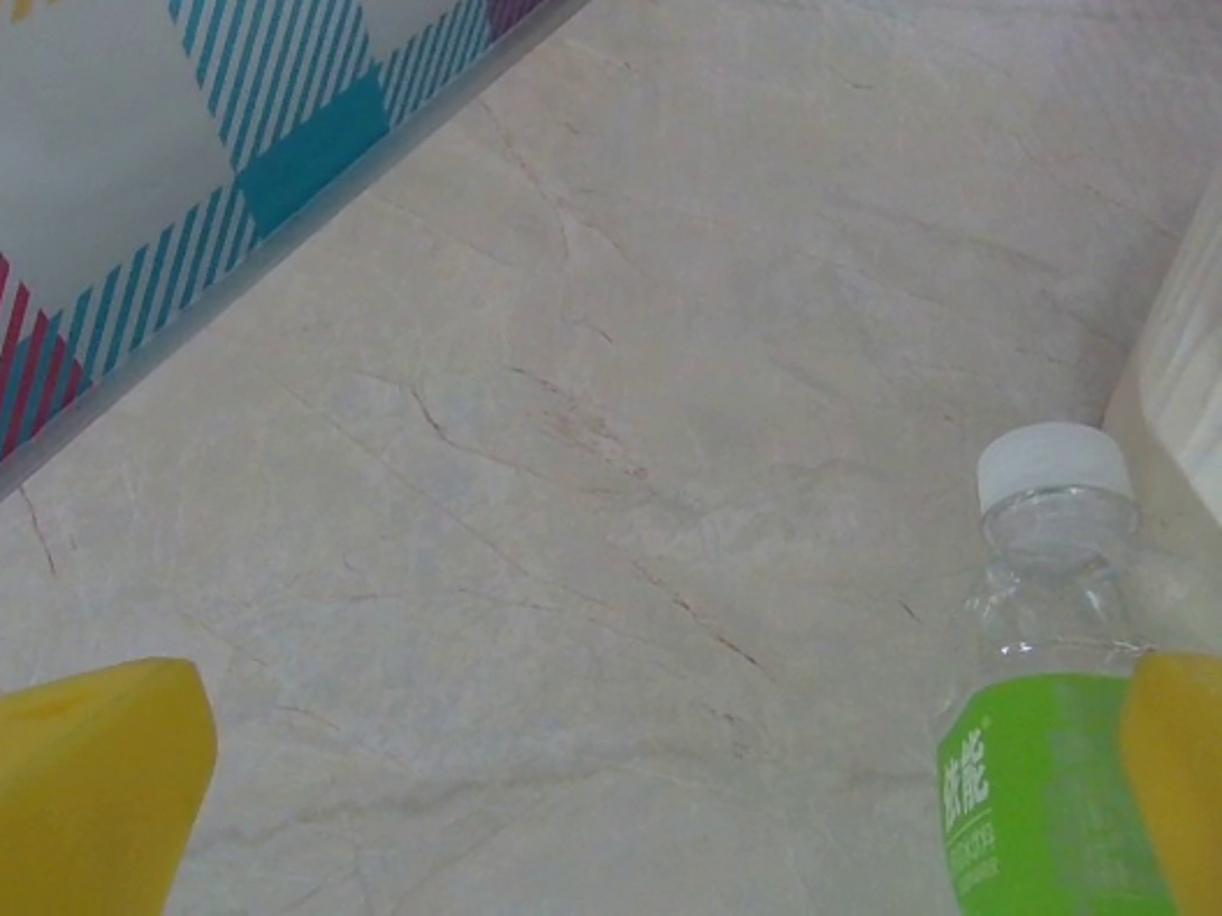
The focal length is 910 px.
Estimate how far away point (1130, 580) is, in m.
0.18
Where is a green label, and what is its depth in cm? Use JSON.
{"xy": [1044, 829], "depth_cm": 14.1}
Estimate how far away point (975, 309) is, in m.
0.29
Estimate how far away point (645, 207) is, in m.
0.32
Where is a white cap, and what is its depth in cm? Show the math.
Pixel: (1058, 453)
Edges: (976, 472), (1121, 456)
Apparent size = sqrt((1121 - 976)^2 + (472 - 456)^2) = 146 px
Physical size: about 3.1 cm
Distance from the camera = focal length * physical size / apparent size = 910 * 3.1 / 146 = 19.3 cm
